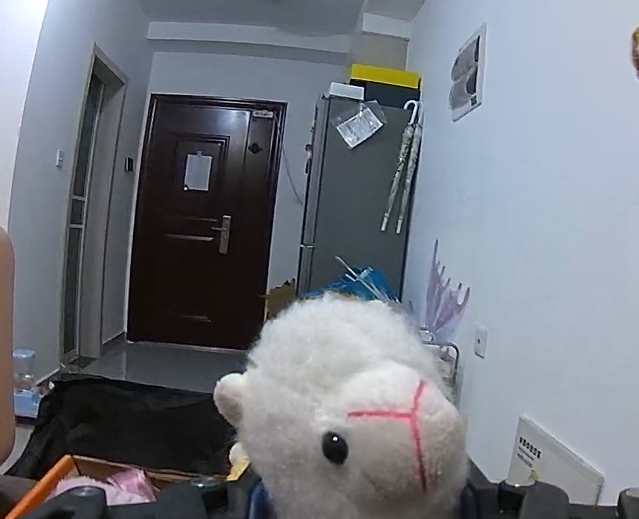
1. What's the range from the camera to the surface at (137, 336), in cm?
459.6 centimetres.
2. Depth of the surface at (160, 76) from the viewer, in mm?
Around 4498 millimetres.
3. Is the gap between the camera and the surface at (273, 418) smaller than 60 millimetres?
No
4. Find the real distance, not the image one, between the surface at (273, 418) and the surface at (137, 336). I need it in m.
Somewhere around 4.792 metres.
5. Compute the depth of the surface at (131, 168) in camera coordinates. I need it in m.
Close to 4.380 metres.
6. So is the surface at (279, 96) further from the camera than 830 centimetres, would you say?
No
